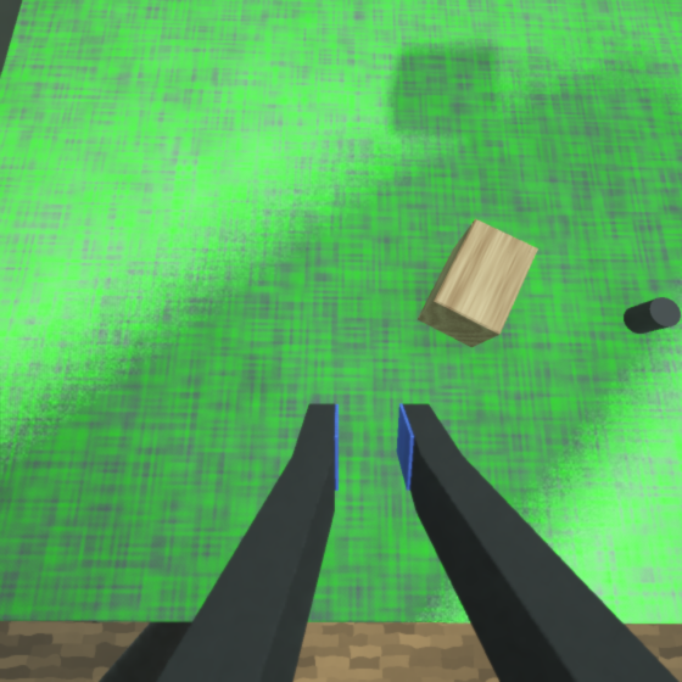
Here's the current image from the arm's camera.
Q: Which would the camera see as farther away: pixel (x=434, y=66) or the cap at (x=652, y=316)?
A: Pixel (x=434, y=66).
Q: Please give distance of the cap at (x=652, y=316) from the block at (x=478, y=285).
A: 14 cm.
Q: The block at (x=478, y=285) closer than pixel (x=284, y=150)?
A: Yes.
Q: Along the viewing direction, how far away is pixel (x=380, y=163)?
A: 28 cm.
